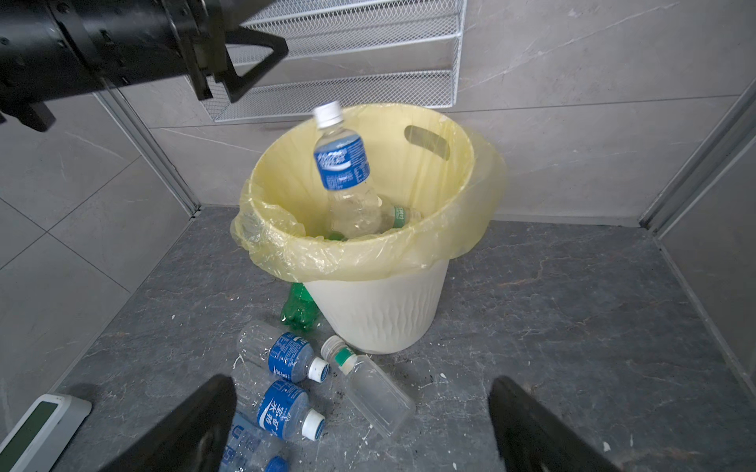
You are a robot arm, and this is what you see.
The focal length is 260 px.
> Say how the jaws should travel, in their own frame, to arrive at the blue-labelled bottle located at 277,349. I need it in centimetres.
left: 13.2 / down: 25.6 / forward: 24.2
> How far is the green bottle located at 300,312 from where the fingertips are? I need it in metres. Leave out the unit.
0.401
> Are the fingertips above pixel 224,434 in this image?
Yep
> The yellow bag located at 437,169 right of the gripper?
Yep
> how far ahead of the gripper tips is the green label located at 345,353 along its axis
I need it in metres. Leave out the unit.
0.236
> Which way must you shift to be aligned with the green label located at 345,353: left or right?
left
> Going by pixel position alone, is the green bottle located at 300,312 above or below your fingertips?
Above
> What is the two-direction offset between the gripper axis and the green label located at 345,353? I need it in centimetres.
left: 2.2 / down: 25.8
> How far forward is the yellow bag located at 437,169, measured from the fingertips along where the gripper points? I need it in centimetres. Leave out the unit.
33.0
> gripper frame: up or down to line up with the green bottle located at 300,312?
down
